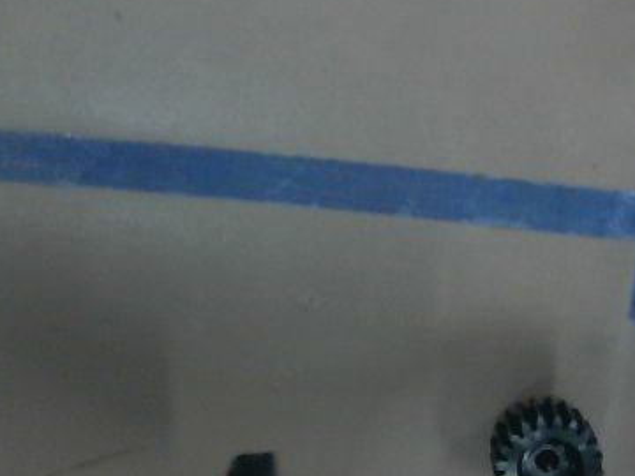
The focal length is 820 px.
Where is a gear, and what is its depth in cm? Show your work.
Position in the image: (544, 445)
Opposite edges: (494, 472), (598, 446)
Apparent span = sqrt((598 - 494)**2 + (472 - 446)**2) = 107 px
Actual span ~ 2.1 cm
Distance from the camera = focal length * actual span / apparent span = 820 * 2.1 / 107 = 16.1 cm
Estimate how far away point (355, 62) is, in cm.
16.2
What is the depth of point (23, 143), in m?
0.163
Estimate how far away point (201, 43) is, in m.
0.161
